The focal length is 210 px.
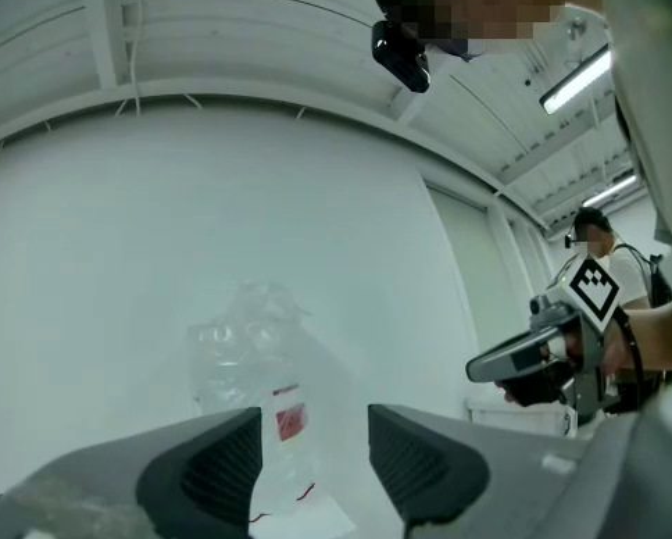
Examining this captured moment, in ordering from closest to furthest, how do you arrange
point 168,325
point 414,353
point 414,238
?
point 168,325
point 414,353
point 414,238

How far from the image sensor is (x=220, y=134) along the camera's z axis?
0.929m

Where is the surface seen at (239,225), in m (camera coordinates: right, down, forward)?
(-0.389, -0.188, 0.800)

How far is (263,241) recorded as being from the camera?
0.821 metres

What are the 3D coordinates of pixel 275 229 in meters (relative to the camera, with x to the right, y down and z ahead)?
(-0.252, -0.172, 0.862)

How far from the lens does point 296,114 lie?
1222 mm

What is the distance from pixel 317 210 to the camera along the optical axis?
991mm

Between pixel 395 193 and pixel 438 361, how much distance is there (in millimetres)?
1007

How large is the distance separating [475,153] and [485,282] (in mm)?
1256

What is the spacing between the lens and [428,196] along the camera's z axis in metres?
1.485

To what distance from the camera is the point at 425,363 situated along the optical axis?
3.090 ft

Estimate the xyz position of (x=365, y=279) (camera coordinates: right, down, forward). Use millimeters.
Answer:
(137, 47, 962)

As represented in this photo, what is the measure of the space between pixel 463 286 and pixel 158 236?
1651mm

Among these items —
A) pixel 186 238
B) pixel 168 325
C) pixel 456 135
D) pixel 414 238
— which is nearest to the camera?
pixel 168 325

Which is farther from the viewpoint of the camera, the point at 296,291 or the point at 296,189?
the point at 296,189

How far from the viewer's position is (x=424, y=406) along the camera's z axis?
85.2 cm

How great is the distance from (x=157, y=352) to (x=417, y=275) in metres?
1.222

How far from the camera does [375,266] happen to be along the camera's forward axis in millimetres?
1017

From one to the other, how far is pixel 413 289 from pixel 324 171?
0.783 m

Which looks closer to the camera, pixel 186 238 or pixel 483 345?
pixel 186 238

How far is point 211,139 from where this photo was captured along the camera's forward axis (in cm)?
89.4

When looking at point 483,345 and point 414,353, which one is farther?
point 483,345

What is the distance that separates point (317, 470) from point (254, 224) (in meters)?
1.014
